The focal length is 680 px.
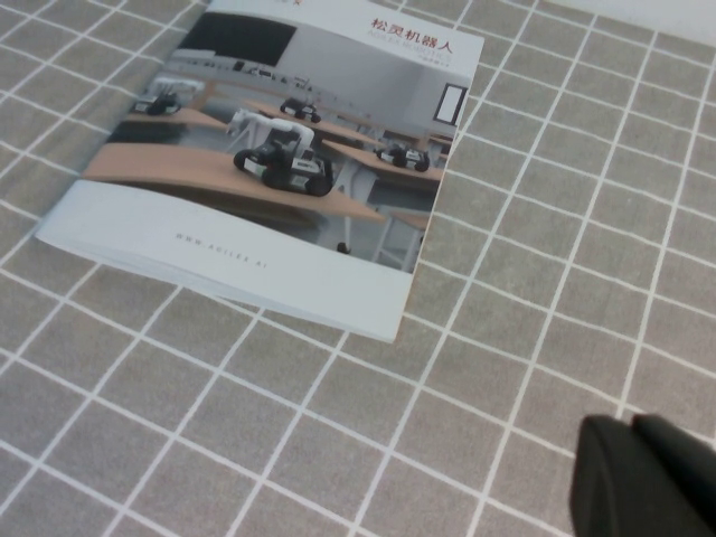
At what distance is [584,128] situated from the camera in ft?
1.56

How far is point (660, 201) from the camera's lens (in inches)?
17.21

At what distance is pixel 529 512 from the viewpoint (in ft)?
1.04

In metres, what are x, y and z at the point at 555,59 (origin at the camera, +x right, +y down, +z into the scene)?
(0.151, -0.169, 0.518)

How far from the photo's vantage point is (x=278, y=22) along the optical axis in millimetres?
511

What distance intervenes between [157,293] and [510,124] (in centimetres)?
26.5

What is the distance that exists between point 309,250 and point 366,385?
0.09m

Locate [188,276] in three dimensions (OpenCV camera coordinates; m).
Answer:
(-0.093, -0.004, 0.378)

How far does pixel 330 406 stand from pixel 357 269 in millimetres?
85

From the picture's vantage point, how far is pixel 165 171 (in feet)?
1.35

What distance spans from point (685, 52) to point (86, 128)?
446 mm

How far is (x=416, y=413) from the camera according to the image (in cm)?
34.0

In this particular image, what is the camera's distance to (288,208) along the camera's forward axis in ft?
1.32

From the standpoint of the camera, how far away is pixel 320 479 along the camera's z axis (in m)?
0.32

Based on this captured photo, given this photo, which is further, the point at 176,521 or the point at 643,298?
the point at 643,298

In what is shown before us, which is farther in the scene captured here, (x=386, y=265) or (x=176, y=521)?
(x=386, y=265)

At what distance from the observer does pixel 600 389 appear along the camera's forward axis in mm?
355

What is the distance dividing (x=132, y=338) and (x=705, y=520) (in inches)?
12.47

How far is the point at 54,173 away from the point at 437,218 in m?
0.24

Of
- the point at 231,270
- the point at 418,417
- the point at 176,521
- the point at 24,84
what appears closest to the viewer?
the point at 176,521

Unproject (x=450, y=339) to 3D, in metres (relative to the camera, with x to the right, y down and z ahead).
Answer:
(0.051, 0.031, 0.367)

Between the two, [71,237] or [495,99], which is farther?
[495,99]

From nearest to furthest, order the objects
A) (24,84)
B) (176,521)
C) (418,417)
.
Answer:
(176,521) < (418,417) < (24,84)
